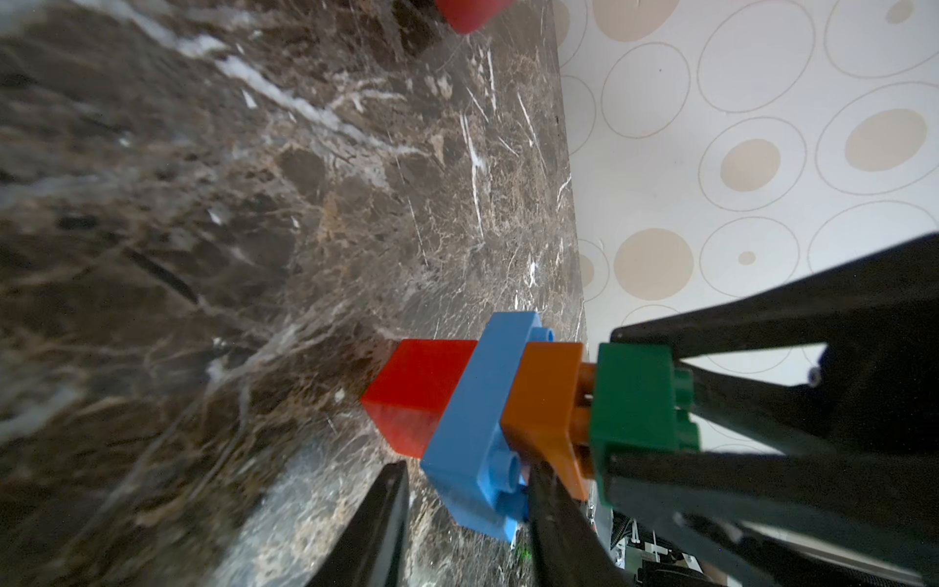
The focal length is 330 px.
[request] What forward advance puts the fingertips level with the red brick near column 417, row 392?
[1] 3 centimetres
[2] 12 centimetres
[3] 6 centimetres
[4] 1 centimetre
[reply] 1
[request] From the wrist camera view, how far is the dark green brick near column 635, row 401 from the fingertips? Report lengths in centimeters.
[reply] 5 centimetres.
[request] how much sideways and how much vertical for the gripper to target the orange brick near column 547, row 401
[1] 2 centimetres to the right, then 2 centimetres up
[2] 2 centimetres to the left, then 2 centimetres up
[3] 2 centimetres to the right, then 2 centimetres down
[4] 2 centimetres to the left, then 2 centimetres down
[reply] 1
[request] What's the camera depth reading for the orange brick near column 547, row 401?
[1] 9 centimetres
[2] 6 centimetres
[reply] 1
[request] quick check: the red brick near column 417, row 392 left or right of the tool tip
[1] right
[2] left
[reply] 2
